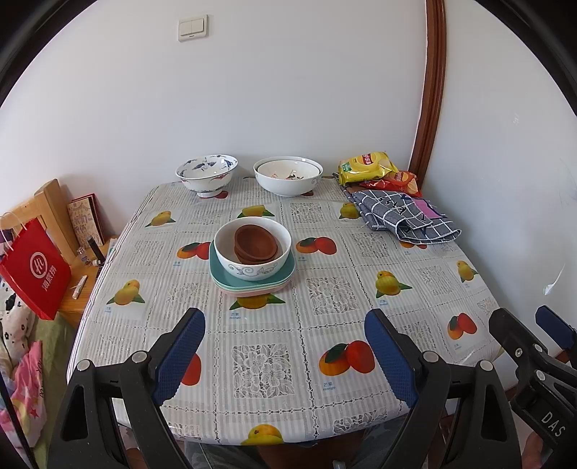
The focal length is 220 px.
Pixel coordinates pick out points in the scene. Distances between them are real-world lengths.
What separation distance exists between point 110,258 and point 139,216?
16.7 cm

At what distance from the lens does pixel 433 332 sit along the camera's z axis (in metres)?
0.30

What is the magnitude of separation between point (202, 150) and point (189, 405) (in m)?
0.69

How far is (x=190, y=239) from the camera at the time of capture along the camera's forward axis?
1.498ft

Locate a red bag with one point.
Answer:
(34,269)

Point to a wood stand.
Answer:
(50, 209)

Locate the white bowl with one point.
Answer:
[288, 176]

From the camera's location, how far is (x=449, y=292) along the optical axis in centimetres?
36.8

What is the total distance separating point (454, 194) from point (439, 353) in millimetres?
587

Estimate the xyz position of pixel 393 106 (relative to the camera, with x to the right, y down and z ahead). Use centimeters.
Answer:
(38.6, -51.6, 59.7)

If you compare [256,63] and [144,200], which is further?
[144,200]

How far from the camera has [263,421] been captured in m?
0.21

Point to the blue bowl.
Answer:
[206,174]

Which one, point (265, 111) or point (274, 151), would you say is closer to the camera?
point (265, 111)

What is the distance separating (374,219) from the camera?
19.57 inches

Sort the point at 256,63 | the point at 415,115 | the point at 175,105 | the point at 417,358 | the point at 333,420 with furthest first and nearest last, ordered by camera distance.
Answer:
the point at 415,115 > the point at 175,105 > the point at 256,63 > the point at 333,420 > the point at 417,358

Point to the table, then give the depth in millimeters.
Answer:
[295,339], 306 millimeters

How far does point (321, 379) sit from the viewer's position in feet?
0.86

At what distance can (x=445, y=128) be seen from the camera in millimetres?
551

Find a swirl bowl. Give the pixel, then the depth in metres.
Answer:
[240,267], 0.309 metres

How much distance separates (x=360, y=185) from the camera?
66.0 cm

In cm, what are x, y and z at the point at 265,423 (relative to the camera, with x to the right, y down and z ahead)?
(-2.3, 21.3, 21.3)

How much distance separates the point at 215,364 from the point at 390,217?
1.438ft
